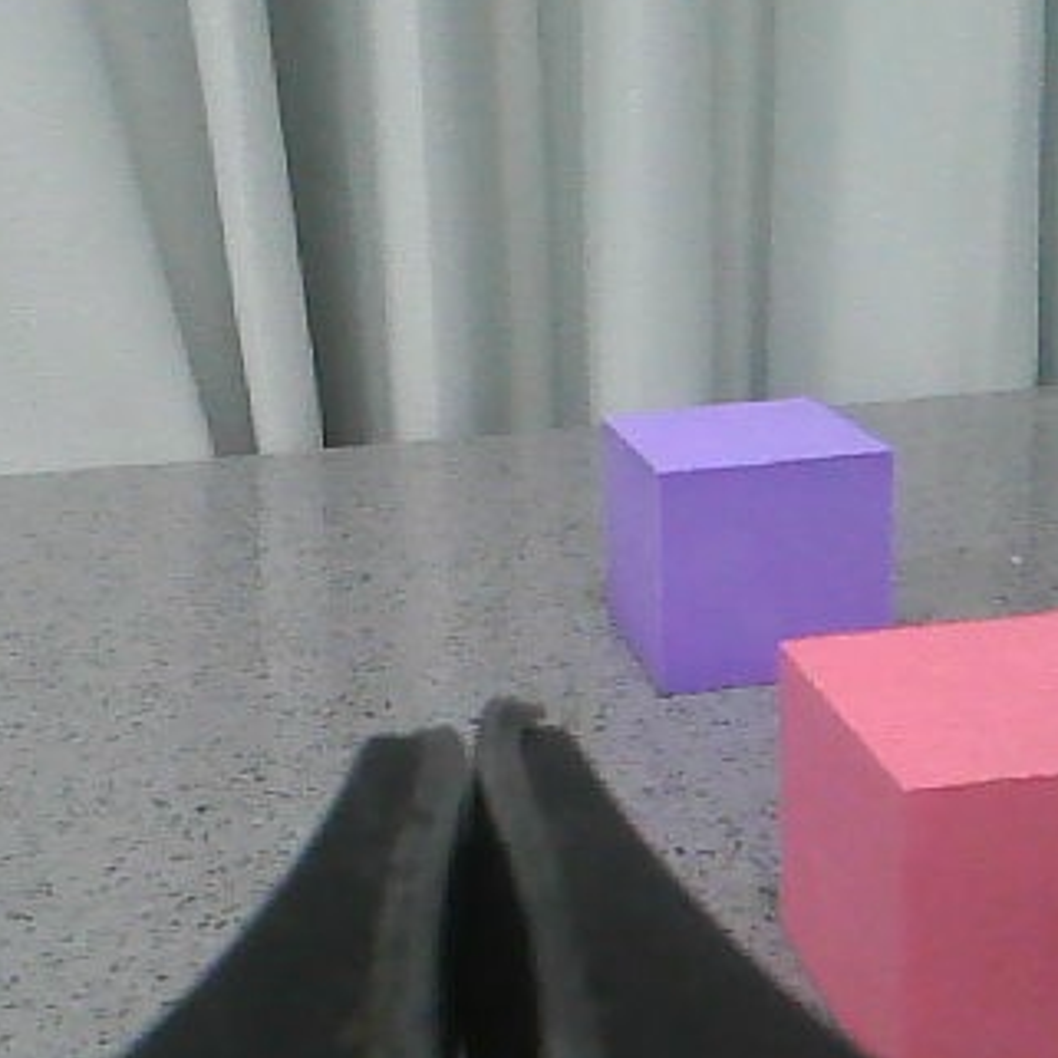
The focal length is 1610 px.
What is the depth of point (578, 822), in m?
0.103
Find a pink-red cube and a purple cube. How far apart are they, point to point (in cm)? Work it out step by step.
Pink-red cube: at (1033, 828), depth ≈ 24.0 cm
Purple cube: at (746, 509), depth ≈ 40.0 cm
Gap across the image ≈ 4.5 cm
Depth gap = 40.0 − 24.0 = 16.0 cm
Straight-line distance = √(gap across the image² + depth gap²) = √(4.5² + 16.0²) = 16.6 cm
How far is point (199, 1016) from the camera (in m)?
0.078
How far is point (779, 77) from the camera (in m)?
0.675
